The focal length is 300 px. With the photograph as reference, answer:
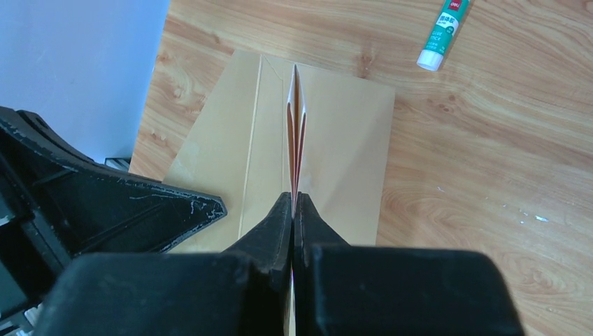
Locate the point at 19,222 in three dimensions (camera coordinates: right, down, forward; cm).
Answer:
(-12.3, 2.5, 13.4)

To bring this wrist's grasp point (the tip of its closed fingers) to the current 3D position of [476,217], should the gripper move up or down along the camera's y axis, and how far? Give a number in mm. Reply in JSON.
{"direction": "down", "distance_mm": 28}

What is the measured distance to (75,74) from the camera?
43.8 centimetres

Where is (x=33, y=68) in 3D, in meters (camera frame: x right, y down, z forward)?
(-0.346, -0.130, 0.396)

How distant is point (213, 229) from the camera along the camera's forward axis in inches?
7.54

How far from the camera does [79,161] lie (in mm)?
151

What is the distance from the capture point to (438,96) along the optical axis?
0.281 meters

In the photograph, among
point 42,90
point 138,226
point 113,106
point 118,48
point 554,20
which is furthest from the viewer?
point 113,106

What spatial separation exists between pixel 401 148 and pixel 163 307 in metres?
0.296

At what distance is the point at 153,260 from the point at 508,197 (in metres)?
0.303

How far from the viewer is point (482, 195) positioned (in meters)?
0.268

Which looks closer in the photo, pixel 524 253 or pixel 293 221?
pixel 293 221

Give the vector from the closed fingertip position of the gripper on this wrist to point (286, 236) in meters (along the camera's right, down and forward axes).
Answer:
(0.004, 0.003, -0.057)

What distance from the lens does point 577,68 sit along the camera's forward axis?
0.764ft

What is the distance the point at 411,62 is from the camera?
291mm

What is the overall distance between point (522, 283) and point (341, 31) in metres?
0.294

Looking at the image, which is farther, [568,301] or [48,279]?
[568,301]

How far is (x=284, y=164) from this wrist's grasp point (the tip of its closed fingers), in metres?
0.055

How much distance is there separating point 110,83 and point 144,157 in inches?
5.17

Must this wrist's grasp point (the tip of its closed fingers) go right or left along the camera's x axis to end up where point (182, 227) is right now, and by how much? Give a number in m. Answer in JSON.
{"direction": "left", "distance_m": 0.060}

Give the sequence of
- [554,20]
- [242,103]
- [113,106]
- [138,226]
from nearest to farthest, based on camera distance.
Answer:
[138,226] < [242,103] < [554,20] < [113,106]

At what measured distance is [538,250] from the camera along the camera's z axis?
0.250 metres

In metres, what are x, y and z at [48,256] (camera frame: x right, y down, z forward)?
(-0.115, 0.042, 0.139)

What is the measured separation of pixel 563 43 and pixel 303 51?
23.4 centimetres

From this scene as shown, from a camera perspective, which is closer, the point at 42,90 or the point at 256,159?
the point at 256,159

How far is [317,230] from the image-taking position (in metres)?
0.097

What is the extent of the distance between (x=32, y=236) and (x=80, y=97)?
0.409m
